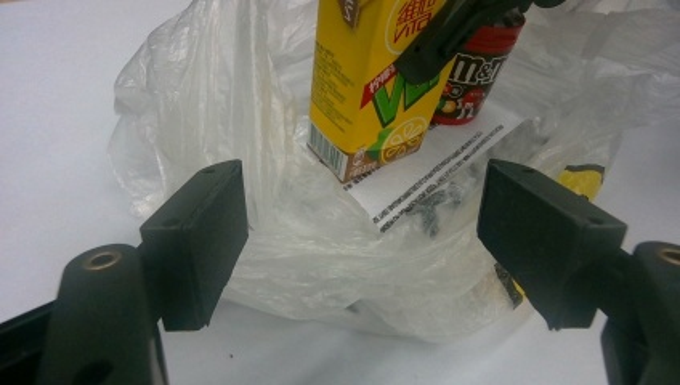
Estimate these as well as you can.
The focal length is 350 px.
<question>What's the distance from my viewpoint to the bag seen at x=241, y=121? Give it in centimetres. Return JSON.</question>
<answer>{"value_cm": 15.1}</answer>
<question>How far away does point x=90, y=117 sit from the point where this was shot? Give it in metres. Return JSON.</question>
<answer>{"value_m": 0.214}</answer>
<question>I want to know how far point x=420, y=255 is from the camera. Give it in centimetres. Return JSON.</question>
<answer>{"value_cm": 12.9}</answer>
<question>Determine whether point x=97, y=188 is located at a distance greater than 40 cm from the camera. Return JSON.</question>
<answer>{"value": false}</answer>
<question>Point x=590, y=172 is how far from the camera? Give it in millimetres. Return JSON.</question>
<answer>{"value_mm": 192}</answer>
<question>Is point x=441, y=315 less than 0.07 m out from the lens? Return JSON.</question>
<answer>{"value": false}</answer>
